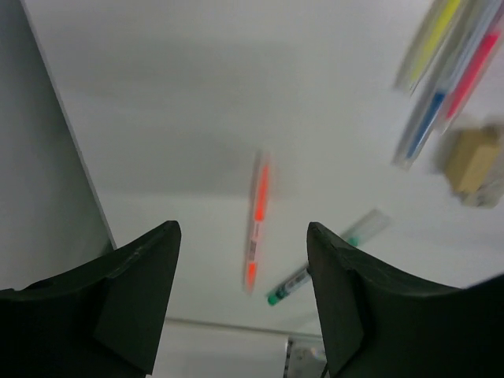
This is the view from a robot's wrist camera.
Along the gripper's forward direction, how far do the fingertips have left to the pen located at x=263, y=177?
0.066 m

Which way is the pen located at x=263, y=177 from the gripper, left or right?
right

